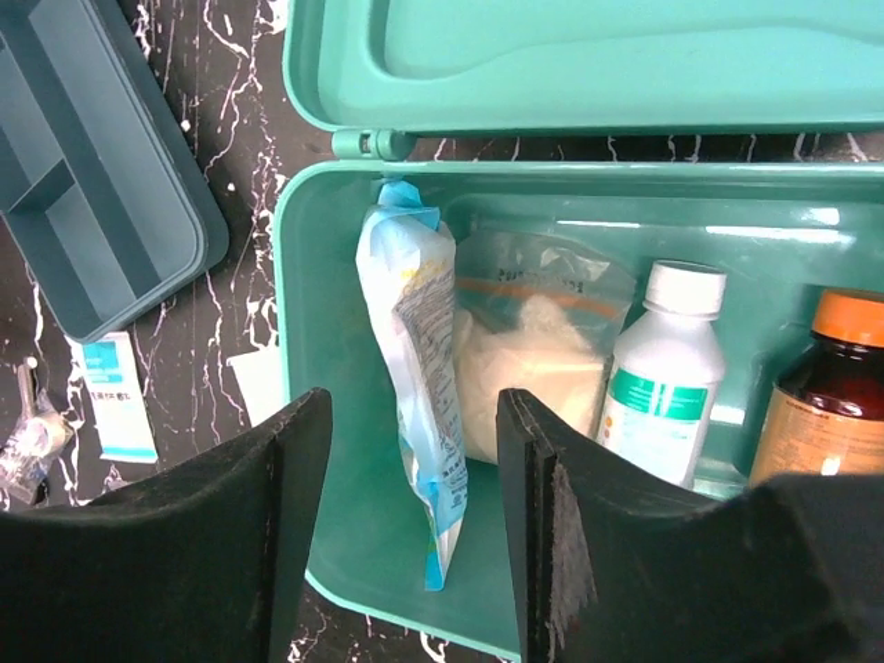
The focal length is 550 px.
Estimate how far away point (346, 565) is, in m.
0.21
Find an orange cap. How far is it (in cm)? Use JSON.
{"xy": [848, 314], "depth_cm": 19.5}
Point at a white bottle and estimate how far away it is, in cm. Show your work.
Location: (667, 373)
Edges: (614, 353), (719, 383)
Span in the image = √((719 - 614)² + (383 - 353)²) = 109 px
Actual span ≈ 4.2 cm
Distance from the camera = focal length × actual span / span in the image = 550 × 4.2 / 109 = 21.2 cm
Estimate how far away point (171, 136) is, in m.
0.32
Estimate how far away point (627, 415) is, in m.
0.22
